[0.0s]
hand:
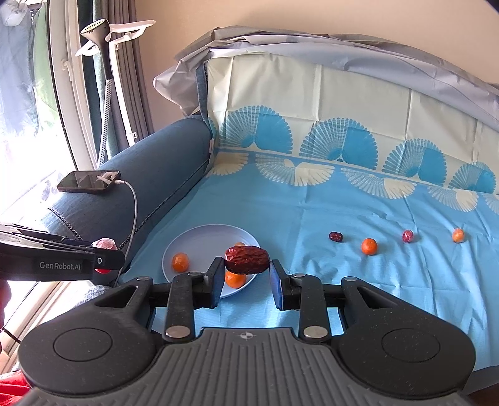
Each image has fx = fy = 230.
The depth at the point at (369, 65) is 572 millimeters.
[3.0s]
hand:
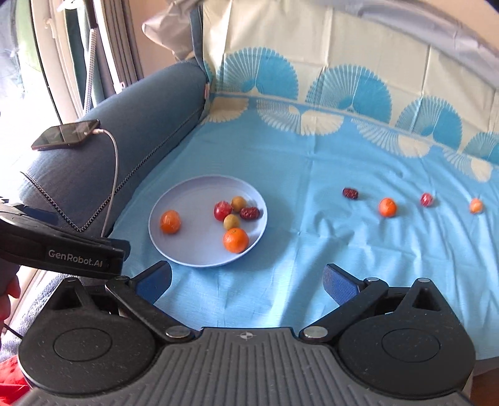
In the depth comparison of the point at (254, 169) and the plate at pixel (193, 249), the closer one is the plate at pixel (193, 249).
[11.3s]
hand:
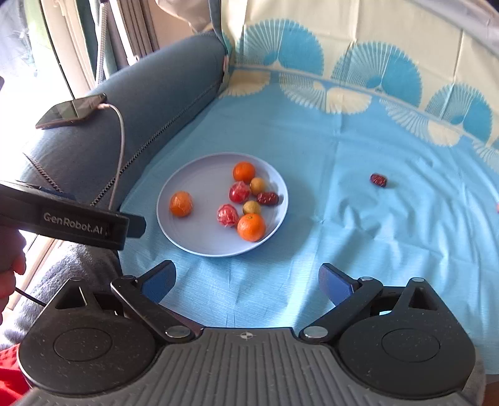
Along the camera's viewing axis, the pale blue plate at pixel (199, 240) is 326 millimeters out.
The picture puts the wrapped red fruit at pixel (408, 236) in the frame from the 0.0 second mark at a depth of 467 millimeters.
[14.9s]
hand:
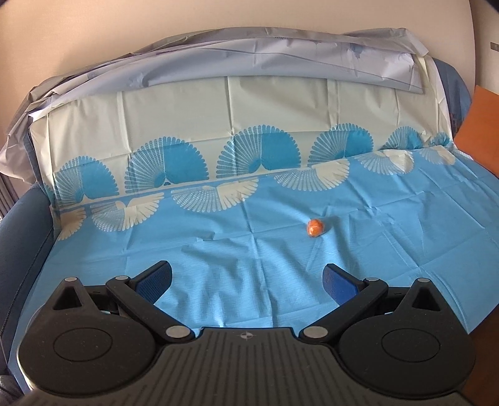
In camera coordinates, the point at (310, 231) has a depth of 501 millimeters.
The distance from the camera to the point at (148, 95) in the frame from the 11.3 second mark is 398 millimeters.
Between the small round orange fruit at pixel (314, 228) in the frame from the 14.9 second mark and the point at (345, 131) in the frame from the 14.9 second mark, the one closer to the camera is the small round orange fruit at pixel (314, 228) in the frame from the 14.9 second mark.
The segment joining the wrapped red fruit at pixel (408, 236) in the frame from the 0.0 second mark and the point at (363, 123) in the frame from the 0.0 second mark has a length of 408 millimeters.
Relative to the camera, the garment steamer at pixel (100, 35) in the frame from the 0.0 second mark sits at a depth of 565 millimeters.
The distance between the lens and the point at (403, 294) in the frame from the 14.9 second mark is 76 millimeters.
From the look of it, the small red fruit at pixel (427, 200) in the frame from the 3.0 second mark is 400 millimeters from the camera.
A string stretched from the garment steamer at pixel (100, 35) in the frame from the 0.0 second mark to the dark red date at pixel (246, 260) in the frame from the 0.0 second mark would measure 993 millimeters.
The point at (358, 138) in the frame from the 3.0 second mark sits 577 millimeters from the camera.
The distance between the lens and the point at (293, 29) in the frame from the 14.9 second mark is 618 millimeters.
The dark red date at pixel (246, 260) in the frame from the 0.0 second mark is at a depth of 139 millimeters.
